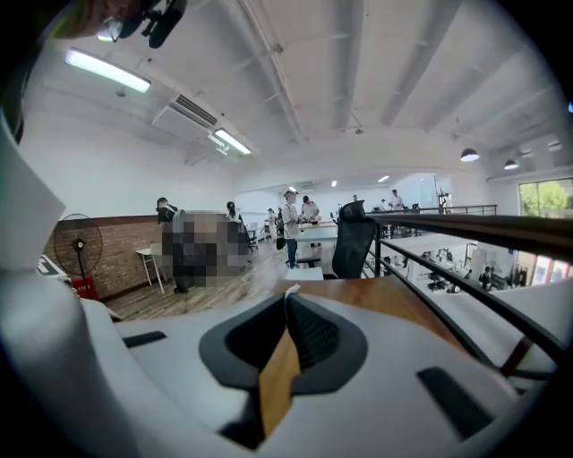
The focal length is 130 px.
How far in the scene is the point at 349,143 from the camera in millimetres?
3329

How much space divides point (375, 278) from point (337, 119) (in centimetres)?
396.2

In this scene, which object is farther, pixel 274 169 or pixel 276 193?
pixel 276 193

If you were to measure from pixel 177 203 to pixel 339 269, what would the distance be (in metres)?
3.535

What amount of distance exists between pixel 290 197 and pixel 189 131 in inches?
89.47

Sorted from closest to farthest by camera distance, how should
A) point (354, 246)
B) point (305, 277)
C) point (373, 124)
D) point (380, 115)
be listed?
point (354, 246) → point (305, 277) → point (380, 115) → point (373, 124)

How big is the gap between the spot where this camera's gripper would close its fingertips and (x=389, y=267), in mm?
1147

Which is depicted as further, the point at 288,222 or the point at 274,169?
the point at 274,169

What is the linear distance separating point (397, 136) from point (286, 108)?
3.362 metres

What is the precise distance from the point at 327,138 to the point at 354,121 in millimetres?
905

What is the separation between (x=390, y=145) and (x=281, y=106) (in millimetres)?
3218

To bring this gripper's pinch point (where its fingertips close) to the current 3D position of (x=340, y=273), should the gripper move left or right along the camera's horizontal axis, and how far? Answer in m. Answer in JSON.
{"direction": "right", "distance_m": 0.490}

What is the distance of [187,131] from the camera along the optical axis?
1769 mm

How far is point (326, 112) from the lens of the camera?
262.5cm

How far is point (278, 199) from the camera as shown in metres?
5.483

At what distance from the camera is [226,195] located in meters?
4.293

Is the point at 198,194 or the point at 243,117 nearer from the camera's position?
the point at 243,117

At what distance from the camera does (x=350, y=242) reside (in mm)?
1043

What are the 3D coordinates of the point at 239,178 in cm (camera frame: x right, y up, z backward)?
(-164.9, 165.4, -448.6)

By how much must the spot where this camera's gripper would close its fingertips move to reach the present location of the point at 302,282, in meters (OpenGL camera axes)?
(0.087, -0.233, -0.532)

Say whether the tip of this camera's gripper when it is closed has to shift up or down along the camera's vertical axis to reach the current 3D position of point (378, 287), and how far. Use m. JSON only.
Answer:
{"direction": "down", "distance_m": 0.216}

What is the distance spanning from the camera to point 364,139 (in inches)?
125.17

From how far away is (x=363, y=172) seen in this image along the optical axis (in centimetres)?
343.1

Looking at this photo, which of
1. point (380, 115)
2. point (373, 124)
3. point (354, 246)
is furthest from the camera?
point (373, 124)

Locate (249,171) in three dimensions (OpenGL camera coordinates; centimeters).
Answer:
(-125.7, 184.5, -434.3)

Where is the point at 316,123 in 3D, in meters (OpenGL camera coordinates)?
(0.813, 2.709, -3.056)

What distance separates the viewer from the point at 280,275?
255.1 cm
